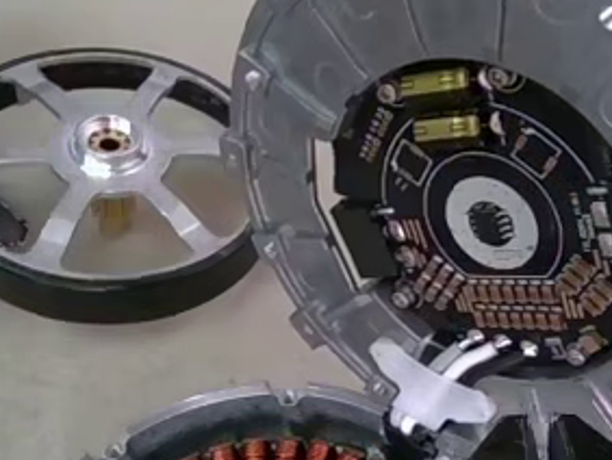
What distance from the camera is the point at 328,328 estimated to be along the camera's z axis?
0.151 m

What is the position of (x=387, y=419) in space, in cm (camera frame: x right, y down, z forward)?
(1.5, 3.5, 15.4)

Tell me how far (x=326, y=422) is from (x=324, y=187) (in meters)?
0.050

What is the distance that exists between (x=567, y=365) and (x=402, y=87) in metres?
0.049

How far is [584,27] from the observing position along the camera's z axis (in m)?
0.097

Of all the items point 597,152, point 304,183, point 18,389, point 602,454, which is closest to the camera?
point 602,454

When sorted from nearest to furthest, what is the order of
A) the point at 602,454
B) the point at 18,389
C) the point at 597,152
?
the point at 602,454
the point at 597,152
the point at 18,389

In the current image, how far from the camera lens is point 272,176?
0.142 m

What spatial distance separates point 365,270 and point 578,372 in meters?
0.039

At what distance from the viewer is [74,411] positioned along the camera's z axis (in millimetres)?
202

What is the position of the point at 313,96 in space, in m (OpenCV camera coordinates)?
(0.002, -0.019, 0.129)

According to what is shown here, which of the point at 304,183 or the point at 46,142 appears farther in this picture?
the point at 46,142

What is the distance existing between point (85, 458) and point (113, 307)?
2.18 inches

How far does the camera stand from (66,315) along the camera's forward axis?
215mm

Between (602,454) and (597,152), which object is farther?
(597,152)

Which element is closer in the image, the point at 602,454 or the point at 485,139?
the point at 602,454

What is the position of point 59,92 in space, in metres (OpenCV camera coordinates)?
(-0.063, -0.035, 0.238)

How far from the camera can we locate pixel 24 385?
0.684ft

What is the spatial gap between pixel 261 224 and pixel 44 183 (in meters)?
0.112

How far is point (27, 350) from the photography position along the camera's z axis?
0.707 ft

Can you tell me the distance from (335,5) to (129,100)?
0.437 ft

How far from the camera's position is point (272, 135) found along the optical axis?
13.7 cm

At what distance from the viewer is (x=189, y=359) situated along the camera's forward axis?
0.676ft
